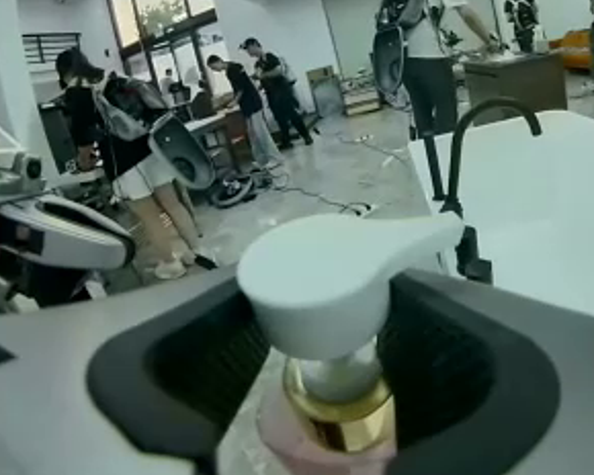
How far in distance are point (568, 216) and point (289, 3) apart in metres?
5.252

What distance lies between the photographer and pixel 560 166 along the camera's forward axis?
103.3 centimetres

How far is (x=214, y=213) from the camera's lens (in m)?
2.831

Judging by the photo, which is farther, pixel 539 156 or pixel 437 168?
pixel 539 156

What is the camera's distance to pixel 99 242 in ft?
0.728

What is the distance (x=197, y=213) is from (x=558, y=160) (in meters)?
2.814

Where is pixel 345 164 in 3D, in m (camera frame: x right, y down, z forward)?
(0.463, -0.686, 2.923)

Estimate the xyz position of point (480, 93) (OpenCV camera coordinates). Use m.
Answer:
(1.380, -0.994, 1.881)

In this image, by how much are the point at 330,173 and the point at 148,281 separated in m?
1.746

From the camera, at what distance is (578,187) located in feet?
3.147

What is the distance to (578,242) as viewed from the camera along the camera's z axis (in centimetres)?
97.0

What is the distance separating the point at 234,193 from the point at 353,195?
127.3 cm

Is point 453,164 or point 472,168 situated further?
point 472,168

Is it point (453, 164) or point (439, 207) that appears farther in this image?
point (439, 207)

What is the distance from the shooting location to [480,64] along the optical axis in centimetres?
168.5

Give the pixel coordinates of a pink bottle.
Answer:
(330,437)

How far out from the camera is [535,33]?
4.414 ft

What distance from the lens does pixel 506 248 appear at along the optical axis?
1170mm
